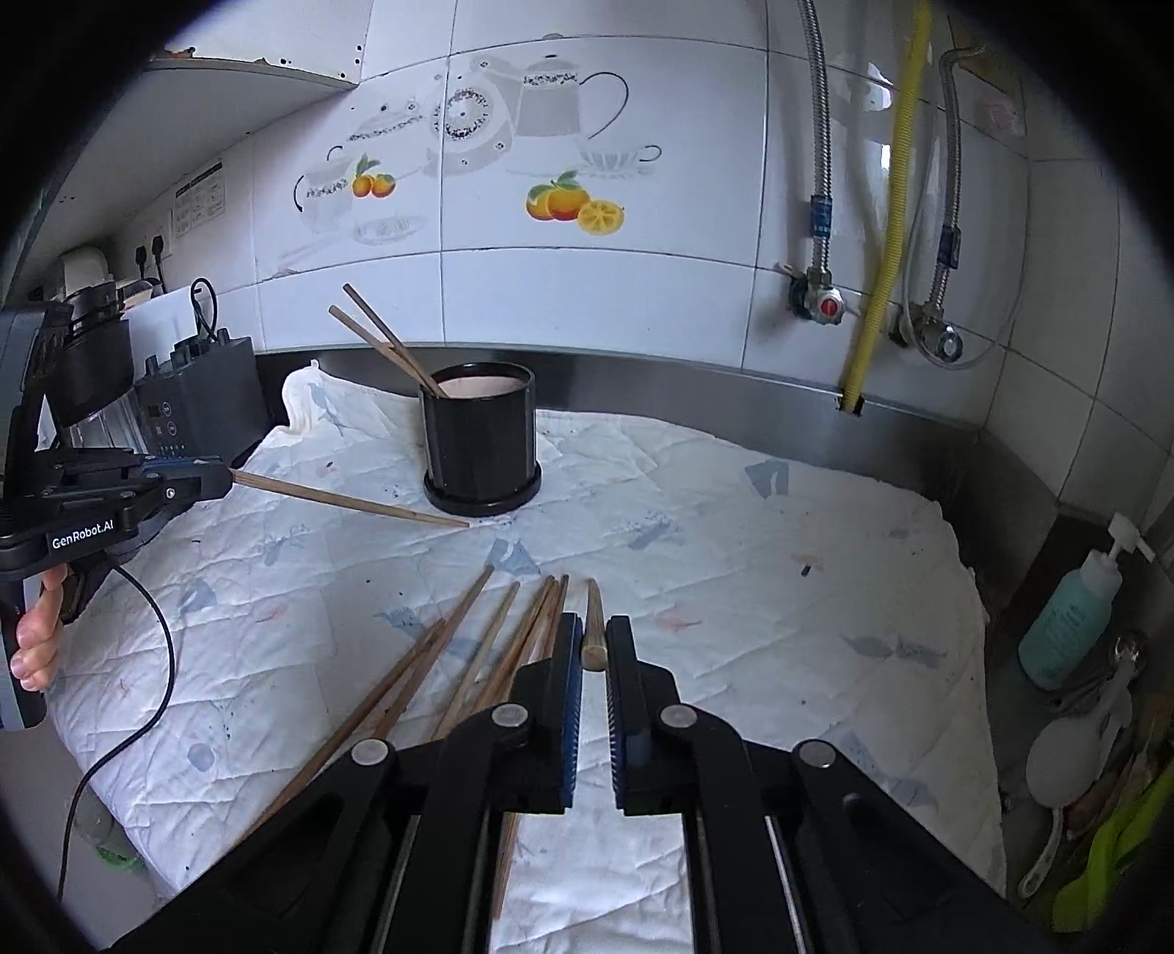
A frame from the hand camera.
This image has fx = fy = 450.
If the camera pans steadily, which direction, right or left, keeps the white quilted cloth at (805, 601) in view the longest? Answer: Right
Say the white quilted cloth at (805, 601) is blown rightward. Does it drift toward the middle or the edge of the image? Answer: The edge
